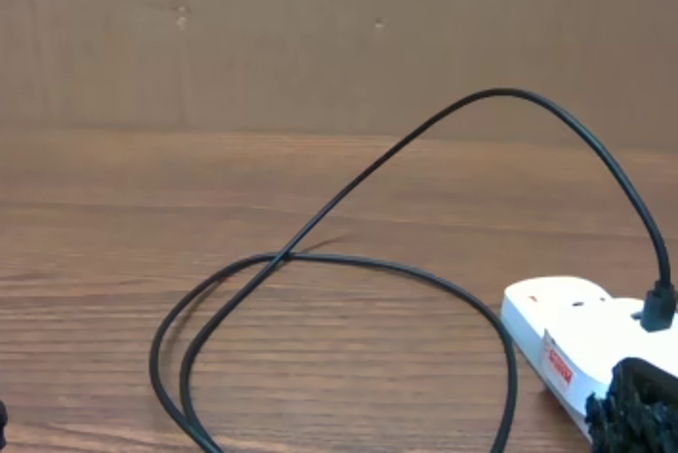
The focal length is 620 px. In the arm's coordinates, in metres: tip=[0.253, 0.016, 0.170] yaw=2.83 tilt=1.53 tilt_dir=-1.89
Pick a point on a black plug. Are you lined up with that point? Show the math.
Black plug: at (663, 297)
Spot straight below the gripper: below the image
Error right in the image ~ 0.162 m
Error up in the image ~ 0.153 m
Image right, in the arm's axes = (cos(yaw), sin(yaw)) = (cos(2.83), sin(2.83)) = (-0.952, 0.307)
Image up, in the arm's axes = (-sin(yaw), cos(yaw)) = (-0.307, -0.952)
Move = error right * image right + error up * image up = 0.162 * (-0.952, 0.307) + 0.153 * (-0.307, -0.952) = (-0.201, -0.096) m
Goal = tip + move = (0.253, 0.016) + (-0.201, -0.096) = (0.052, -0.080) m
Length of the move = sqrt((-0.201)**2 + (-0.096)**2) = 0.223 m
Lined up (within 0.02 m)? 0.223 >= 0.02, so no
